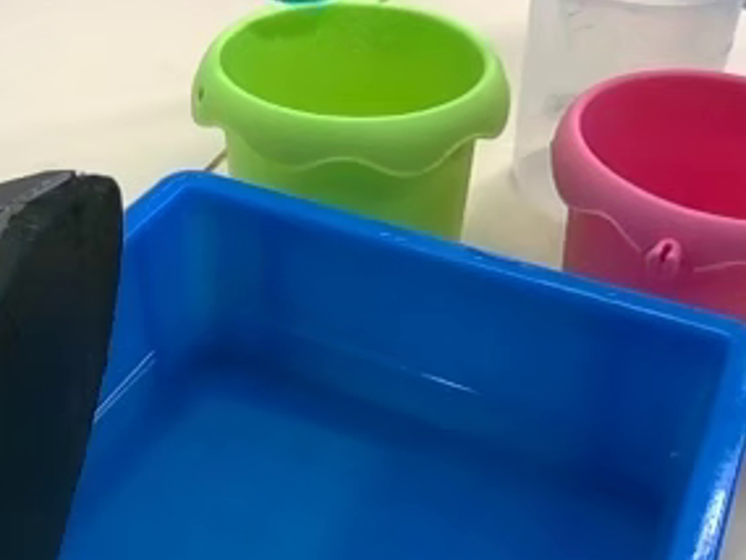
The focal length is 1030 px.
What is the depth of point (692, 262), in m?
0.32
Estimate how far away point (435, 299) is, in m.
0.32
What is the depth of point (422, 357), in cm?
33.3
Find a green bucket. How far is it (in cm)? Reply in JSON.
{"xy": [333, 132], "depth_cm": 35.3}
